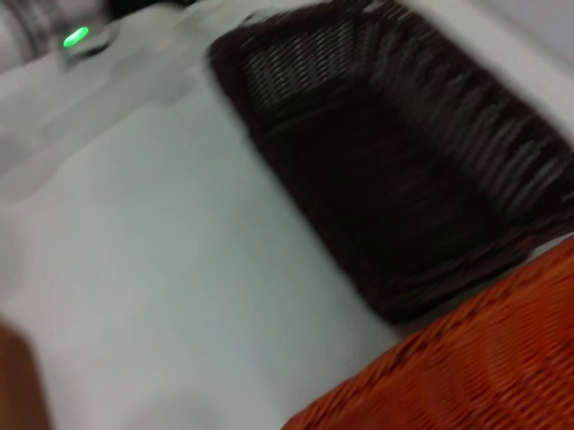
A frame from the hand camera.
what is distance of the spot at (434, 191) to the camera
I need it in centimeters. 49.7 centimeters.
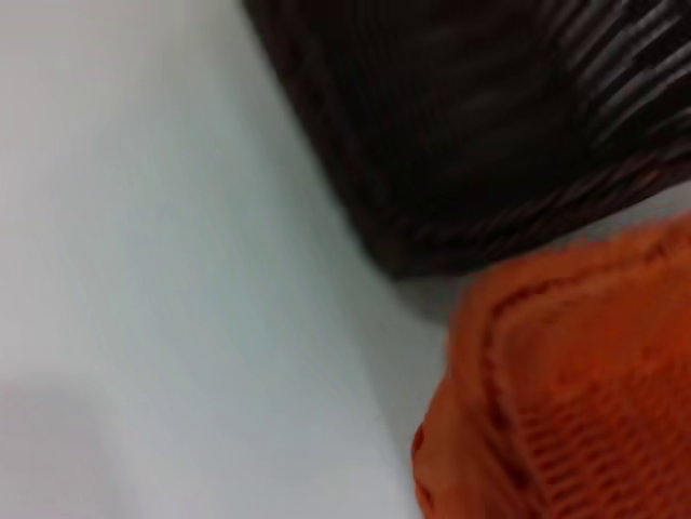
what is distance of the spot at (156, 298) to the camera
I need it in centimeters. 33.0 centimeters.
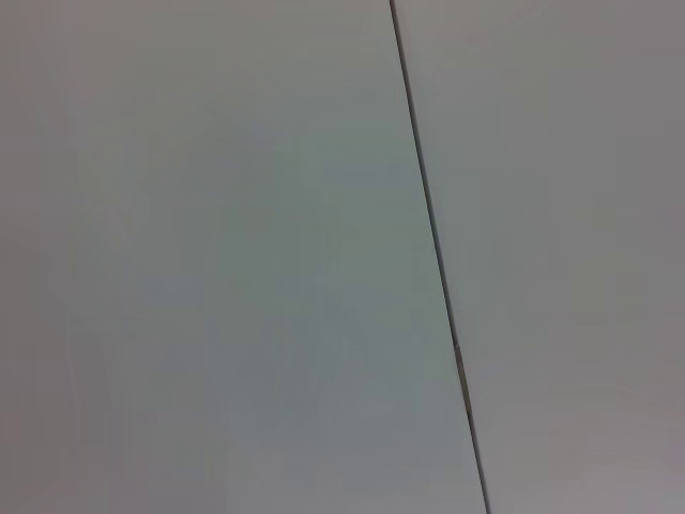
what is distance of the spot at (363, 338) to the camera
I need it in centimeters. 39.6 centimeters.
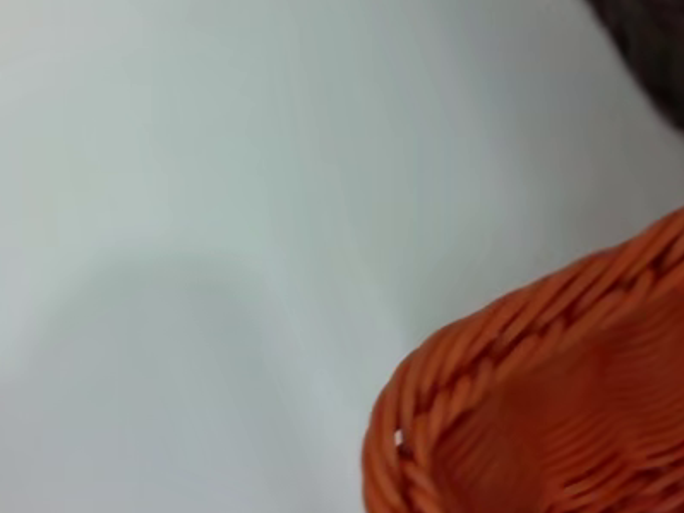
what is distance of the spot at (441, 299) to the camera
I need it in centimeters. 34.0 centimeters.
